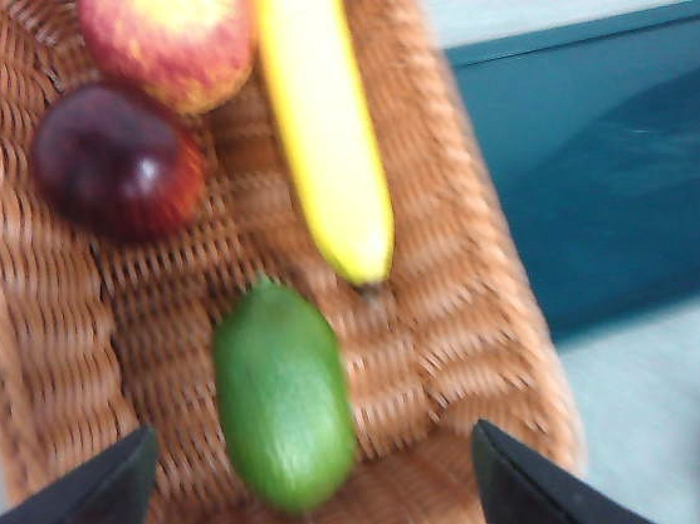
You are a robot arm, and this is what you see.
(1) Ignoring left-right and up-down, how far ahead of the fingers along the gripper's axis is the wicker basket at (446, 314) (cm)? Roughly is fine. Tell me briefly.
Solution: Approximately 12 centimeters.
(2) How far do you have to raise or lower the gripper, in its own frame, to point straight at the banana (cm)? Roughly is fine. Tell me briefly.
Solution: 5 centimeters up in the wrist view.
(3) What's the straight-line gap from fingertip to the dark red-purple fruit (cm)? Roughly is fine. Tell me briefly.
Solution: Around 13 centimeters to the dark red-purple fruit.
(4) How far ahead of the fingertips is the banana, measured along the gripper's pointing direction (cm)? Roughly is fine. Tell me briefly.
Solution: About 14 centimeters.
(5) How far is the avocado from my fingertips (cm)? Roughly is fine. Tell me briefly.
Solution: approx 8 centimeters
